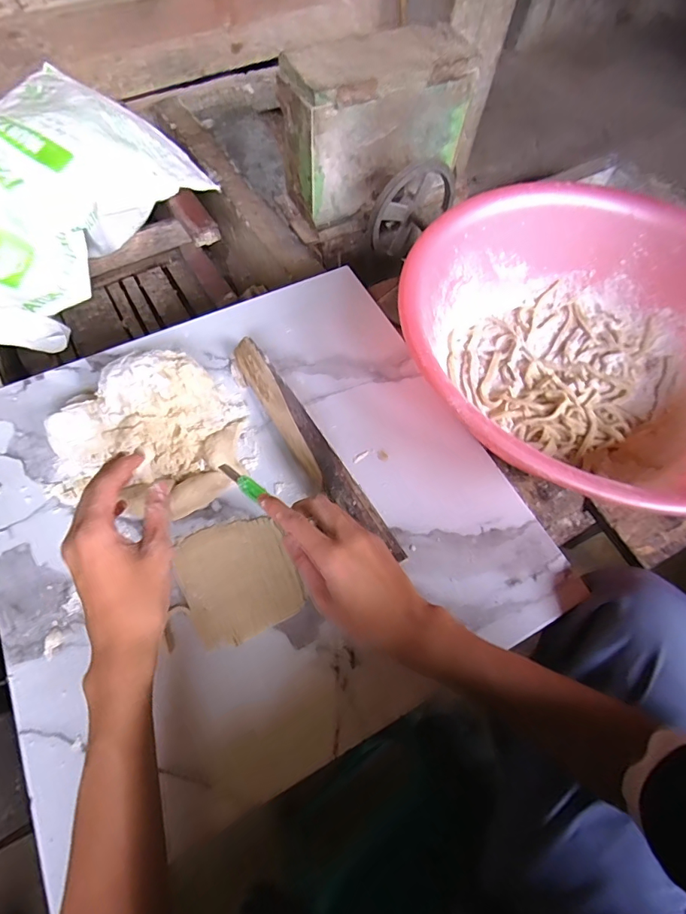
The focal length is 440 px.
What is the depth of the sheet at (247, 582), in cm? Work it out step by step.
Edge pixels: (206, 528), (256, 635)
Physical size ~ 11.1 cm
Apparent size = sqrt((256 - 206)**2 + (635 - 528)**2) = 118 px
Distance from the camera = focal length * physical size / apparent size = 440 * 11.1 / 118 = 41.4 cm
